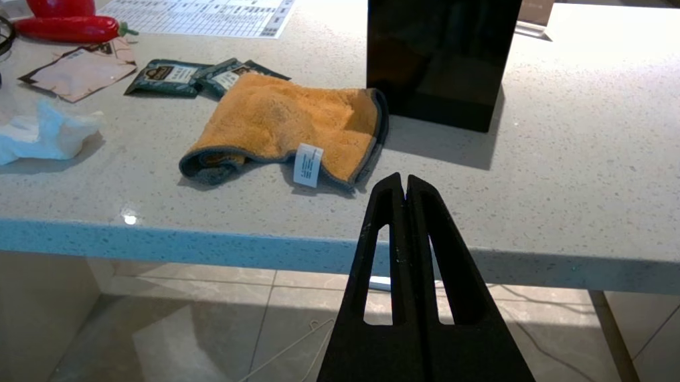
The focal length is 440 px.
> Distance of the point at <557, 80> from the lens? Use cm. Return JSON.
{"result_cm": 53.8}
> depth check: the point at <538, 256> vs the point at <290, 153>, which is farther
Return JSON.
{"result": "point at <290, 153>"}
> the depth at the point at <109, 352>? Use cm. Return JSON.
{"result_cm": 125.6}
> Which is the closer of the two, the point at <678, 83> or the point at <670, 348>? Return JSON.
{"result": "point at <678, 83>"}
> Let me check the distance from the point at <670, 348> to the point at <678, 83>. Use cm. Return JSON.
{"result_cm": 74.7}
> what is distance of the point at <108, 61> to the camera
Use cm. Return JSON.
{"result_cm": 55.9}
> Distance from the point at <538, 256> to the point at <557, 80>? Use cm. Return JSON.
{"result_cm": 31.3}
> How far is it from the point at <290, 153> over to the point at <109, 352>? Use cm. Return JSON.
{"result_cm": 117.4}
